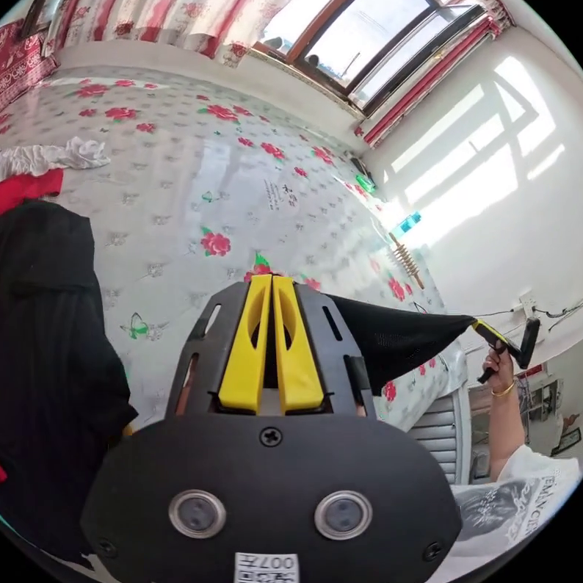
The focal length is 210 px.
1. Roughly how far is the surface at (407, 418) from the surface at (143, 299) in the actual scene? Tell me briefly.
I'd say 105.6 centimetres.
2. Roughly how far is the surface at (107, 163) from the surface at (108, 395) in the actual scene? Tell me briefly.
I'd say 69.5 centimetres.
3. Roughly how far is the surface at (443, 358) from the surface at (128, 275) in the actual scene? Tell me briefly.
I'd say 169.9 centimetres.
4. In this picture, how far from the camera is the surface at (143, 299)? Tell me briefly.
It's roughly 39.1 centimetres from the lens.
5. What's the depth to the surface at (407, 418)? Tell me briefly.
The camera is 73.4 centimetres from the surface at (407, 418).
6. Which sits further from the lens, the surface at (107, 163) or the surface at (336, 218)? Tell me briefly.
That would be the surface at (336, 218).
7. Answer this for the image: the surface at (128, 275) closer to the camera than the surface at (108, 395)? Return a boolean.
False
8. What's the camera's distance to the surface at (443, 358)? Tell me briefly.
That's 116.3 centimetres.
